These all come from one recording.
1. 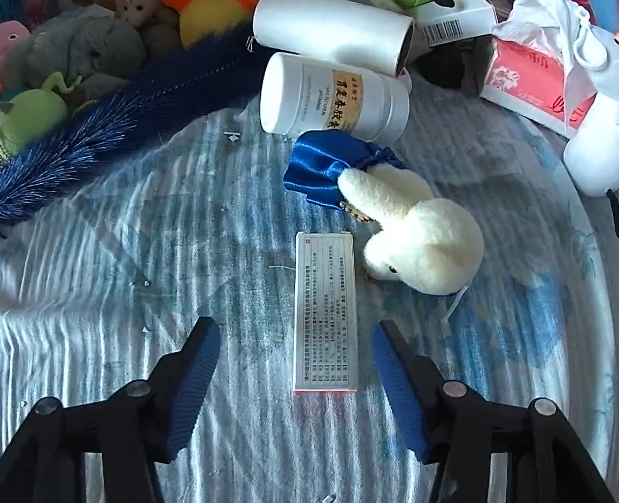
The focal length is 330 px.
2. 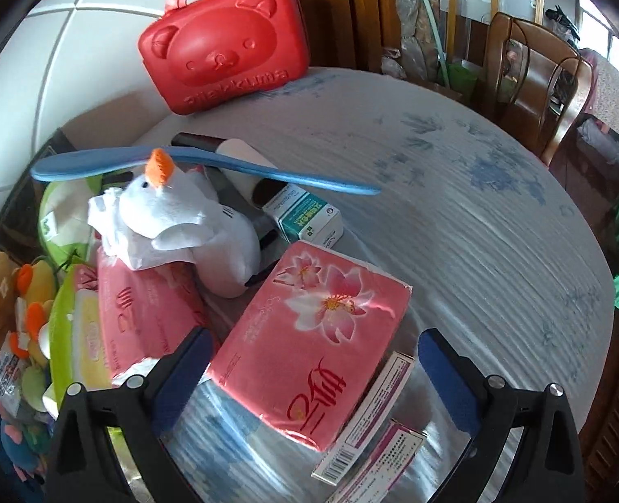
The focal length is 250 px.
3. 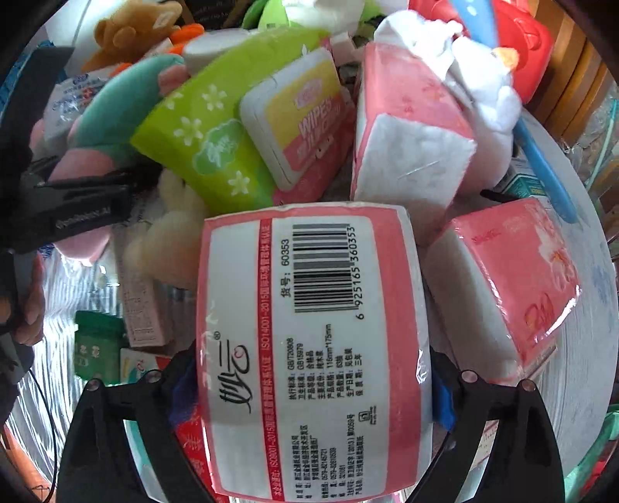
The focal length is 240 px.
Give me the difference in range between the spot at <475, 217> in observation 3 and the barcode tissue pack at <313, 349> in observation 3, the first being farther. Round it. 3 cm farther.
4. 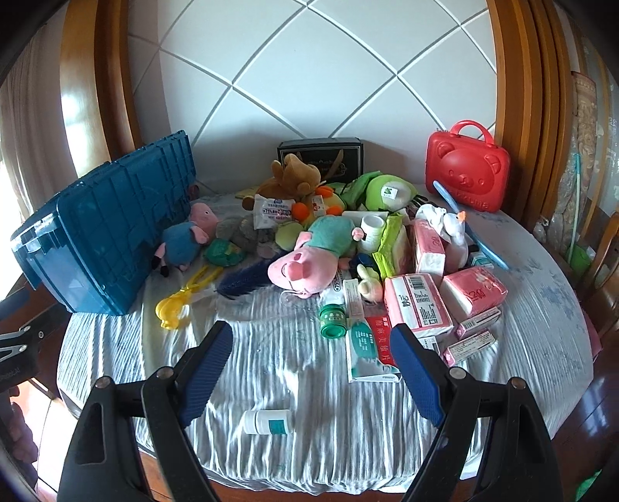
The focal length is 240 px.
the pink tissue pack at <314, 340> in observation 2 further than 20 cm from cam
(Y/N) N
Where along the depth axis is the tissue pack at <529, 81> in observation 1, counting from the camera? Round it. About 19 cm.
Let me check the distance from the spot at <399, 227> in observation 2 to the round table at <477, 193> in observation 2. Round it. Best guess: 11 cm.
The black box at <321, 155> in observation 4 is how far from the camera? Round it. Around 71 cm.
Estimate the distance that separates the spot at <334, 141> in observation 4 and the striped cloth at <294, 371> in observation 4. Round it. About 68 cm apart.
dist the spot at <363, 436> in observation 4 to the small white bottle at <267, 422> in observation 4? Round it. Estimated: 12 cm.
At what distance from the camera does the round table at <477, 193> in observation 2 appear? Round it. It's about 23 cm away.
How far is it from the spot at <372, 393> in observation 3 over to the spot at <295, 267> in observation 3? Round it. It comes to 5 cm.
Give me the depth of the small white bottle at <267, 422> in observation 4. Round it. Approximately 24 cm.
